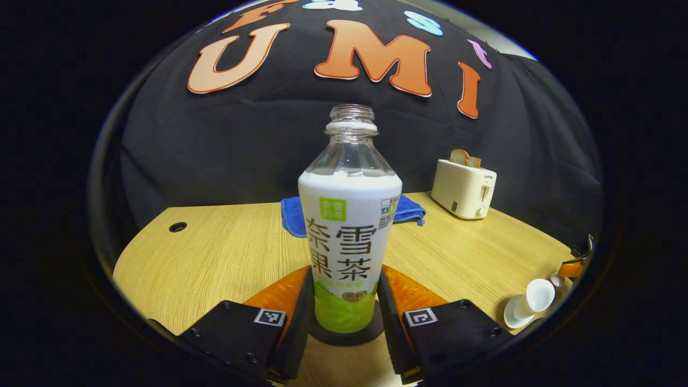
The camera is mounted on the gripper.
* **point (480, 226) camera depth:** 118 mm.
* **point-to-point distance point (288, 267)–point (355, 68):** 174 mm.
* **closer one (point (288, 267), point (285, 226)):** Point (288, 267).
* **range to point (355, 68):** 110 mm.
